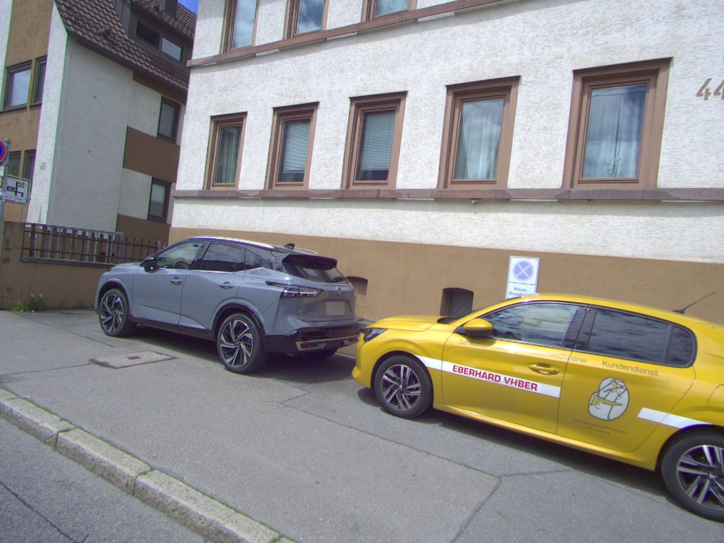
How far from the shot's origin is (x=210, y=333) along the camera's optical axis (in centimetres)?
568

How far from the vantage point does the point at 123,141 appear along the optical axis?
49.3 ft

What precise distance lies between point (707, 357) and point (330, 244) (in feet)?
18.7

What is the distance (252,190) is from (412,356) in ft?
18.8

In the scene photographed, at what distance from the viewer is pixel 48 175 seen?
43.9 ft

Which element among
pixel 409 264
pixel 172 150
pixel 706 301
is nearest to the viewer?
pixel 706 301

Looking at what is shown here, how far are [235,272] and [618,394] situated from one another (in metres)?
4.35

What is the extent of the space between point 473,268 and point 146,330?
5.53 metres

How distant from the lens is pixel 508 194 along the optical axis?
21.0ft

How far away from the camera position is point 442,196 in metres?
6.90

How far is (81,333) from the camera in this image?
6.77 metres

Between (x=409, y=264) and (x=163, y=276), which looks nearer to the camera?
(x=163, y=276)

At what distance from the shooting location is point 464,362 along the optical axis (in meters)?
4.14

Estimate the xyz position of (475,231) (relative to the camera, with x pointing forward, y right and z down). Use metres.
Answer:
(6.69, 1.70, -0.58)

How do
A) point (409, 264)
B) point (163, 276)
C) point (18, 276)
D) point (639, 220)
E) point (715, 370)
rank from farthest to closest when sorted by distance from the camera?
point (18, 276), point (409, 264), point (163, 276), point (639, 220), point (715, 370)

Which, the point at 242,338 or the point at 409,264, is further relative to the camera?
the point at 409,264

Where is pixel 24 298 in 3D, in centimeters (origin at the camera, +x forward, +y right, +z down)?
(813, -611, 47)

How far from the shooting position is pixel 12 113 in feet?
49.2

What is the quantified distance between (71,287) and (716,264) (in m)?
10.5

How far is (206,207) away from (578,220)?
741 centimetres

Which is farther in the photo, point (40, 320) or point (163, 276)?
point (40, 320)

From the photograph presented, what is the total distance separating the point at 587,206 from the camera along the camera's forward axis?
19.5 ft

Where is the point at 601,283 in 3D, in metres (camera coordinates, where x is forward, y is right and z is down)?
(5.74, 3.11, 0.15)
